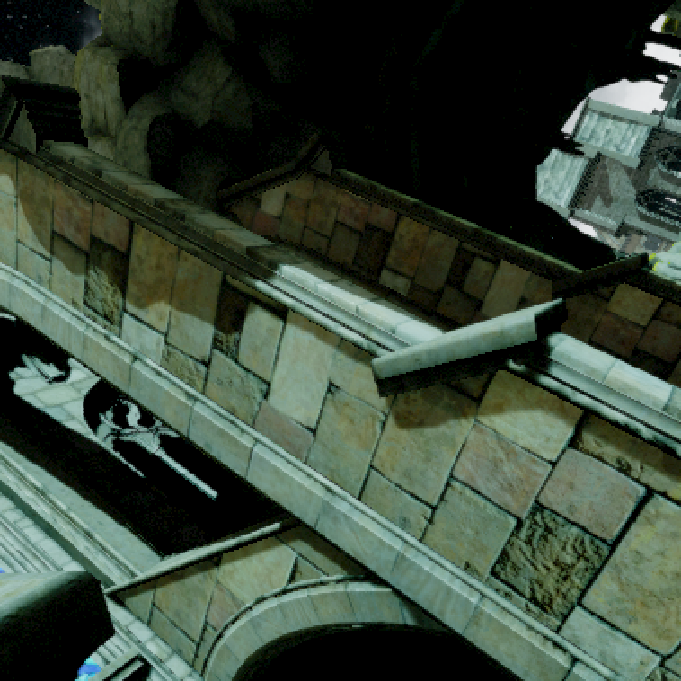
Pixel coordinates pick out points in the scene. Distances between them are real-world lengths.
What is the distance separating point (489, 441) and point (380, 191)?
765cm

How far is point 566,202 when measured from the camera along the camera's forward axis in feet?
155

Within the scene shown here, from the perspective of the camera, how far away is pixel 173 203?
6.11 metres

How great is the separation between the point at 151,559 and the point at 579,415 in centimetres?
672

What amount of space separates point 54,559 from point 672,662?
315 inches

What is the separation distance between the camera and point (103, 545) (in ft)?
27.2

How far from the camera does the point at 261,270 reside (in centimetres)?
543

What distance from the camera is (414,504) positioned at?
4.87 metres

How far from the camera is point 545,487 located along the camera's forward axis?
13.7 ft

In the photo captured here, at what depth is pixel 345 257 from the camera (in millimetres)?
11695

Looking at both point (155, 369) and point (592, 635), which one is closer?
point (592, 635)

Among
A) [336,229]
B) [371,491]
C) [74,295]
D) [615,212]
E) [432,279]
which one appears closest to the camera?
[371,491]

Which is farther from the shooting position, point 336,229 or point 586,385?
point 336,229

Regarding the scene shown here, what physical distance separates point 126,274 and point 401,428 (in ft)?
11.5

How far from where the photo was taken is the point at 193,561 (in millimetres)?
6749

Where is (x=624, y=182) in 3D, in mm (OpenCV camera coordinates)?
(22437, -12252, 45084)

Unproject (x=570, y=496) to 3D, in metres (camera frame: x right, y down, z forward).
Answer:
(1.71, 1.17, 4.08)

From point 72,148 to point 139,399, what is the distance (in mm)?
2978

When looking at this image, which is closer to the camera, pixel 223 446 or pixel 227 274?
pixel 227 274

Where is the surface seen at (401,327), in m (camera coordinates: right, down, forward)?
(0.52, -0.08, 4.77)

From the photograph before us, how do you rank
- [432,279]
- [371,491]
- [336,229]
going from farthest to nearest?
[336,229] > [432,279] > [371,491]

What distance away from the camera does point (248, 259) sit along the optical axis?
5.49m

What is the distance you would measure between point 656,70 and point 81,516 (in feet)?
66.0
